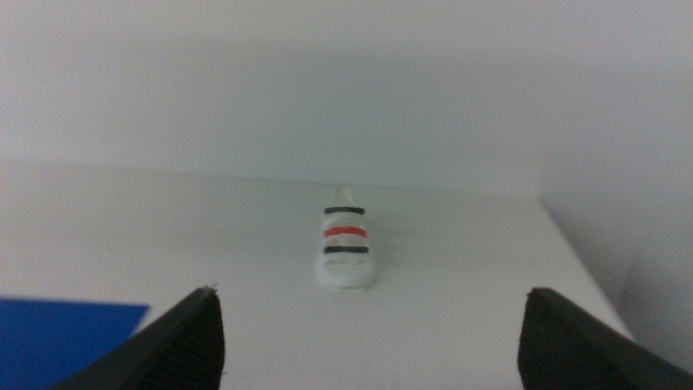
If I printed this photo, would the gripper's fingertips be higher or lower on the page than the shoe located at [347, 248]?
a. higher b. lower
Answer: b
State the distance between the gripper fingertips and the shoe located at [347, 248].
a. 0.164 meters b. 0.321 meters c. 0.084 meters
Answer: b
